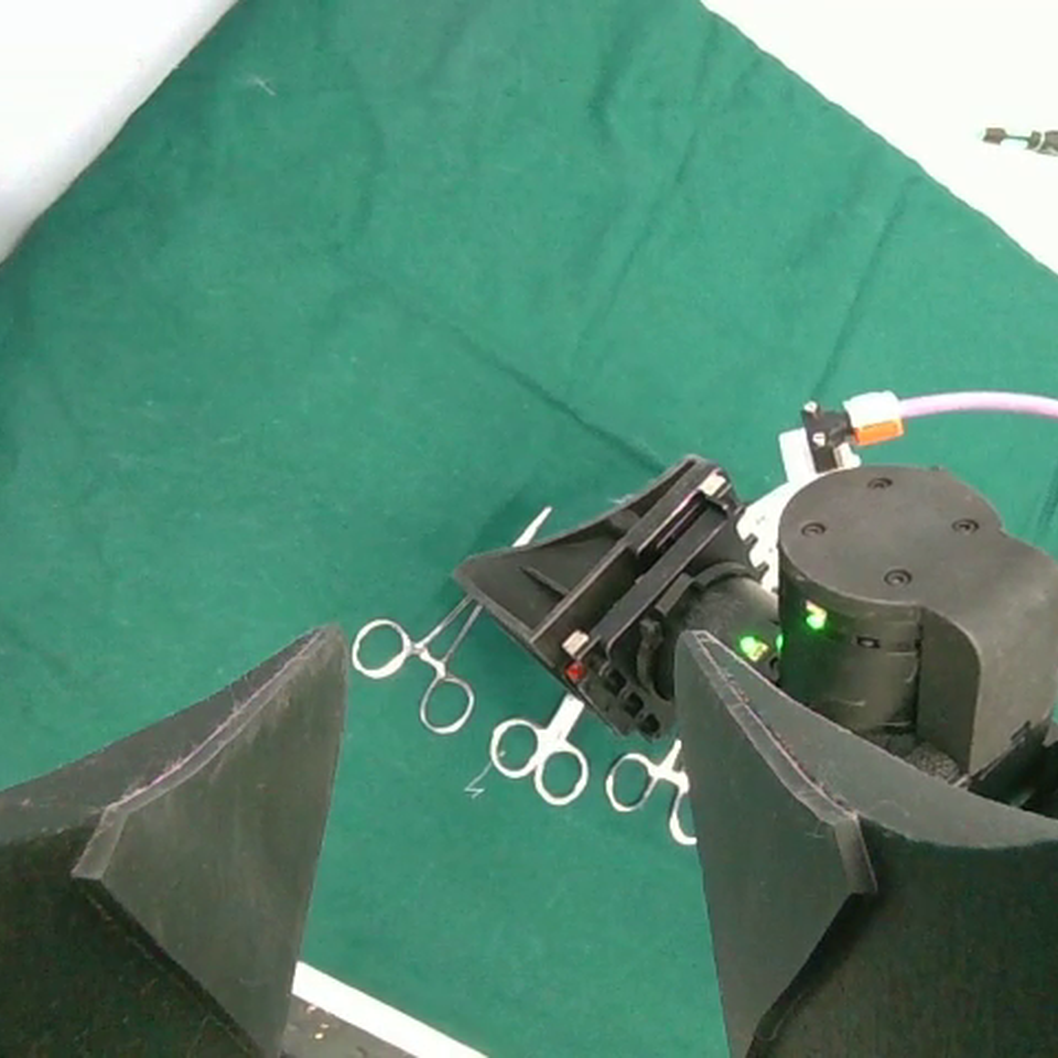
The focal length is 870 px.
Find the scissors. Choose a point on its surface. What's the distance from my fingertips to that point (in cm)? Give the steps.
Where the fingertips would meet: at (510, 649), depth ≈ 14.9 cm
Scissors: at (554, 739), depth ≈ 43.3 cm
Ahead = object depth - fingertip depth = 43.3 - 14.9 = 28.4 cm
Right of the fingertips ≈ 0.9 cm
Down from the fingertips ≈ 8.1 cm
Total distance = sqrt(ahead^2 + right^2 + down^2) = sqrt(28.4^2 + 0.9^2 + 8.1^2) = 29.5 cm
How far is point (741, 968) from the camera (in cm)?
10.0
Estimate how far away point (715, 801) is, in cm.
11.5
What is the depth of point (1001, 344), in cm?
56.2
